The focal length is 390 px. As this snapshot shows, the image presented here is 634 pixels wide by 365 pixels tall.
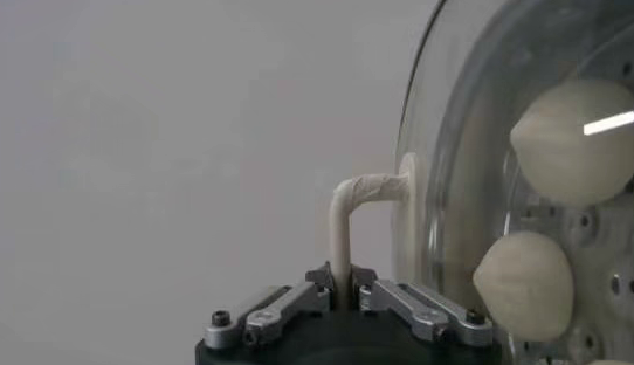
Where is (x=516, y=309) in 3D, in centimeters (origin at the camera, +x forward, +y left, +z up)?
(24.7, -12.9, -8.2)

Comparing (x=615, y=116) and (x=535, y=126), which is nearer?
(x=615, y=116)

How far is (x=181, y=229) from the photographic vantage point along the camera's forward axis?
0.52m

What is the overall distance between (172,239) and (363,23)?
42.5 centimetres

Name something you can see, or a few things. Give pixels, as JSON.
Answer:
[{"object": "handle", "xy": [340, 227]}]

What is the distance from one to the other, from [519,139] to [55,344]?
1.885 ft

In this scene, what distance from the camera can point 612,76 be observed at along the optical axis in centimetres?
24.9

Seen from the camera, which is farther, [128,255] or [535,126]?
[128,255]

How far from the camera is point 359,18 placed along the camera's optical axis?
0.60 metres

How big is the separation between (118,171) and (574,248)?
0.52 meters

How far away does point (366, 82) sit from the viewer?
0.58 metres

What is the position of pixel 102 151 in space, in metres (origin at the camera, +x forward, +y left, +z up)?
(0.525, 0.295, 0.043)

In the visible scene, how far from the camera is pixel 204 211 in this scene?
0.53m

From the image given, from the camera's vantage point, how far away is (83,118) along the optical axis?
0.53m

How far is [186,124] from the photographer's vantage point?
54.4 cm

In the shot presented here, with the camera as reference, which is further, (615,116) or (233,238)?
(233,238)

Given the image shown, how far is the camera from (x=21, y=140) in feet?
1.72

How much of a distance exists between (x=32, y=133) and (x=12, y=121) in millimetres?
34
